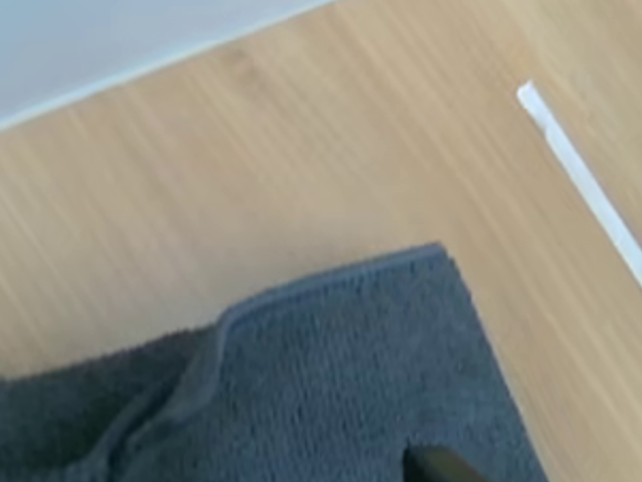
What's the depth of pixel column 265, row 114 in this frame?
Answer: 9.2 in
Check whether the distance from the camera to pixel column 365, row 73 is below 5 in.
Answer: no
checking depth order, pixel column 408, row 201 or pixel column 549, row 5 nearer the camera?
Answer: pixel column 408, row 201
Say how far pixel column 549, row 5 is from pixel column 508, row 105.
Answer: 2.4 in
I need the actual distance from pixel column 457, row 60 to pixel column 114, row 265, not the on-screen one.
Answer: 6.0 in
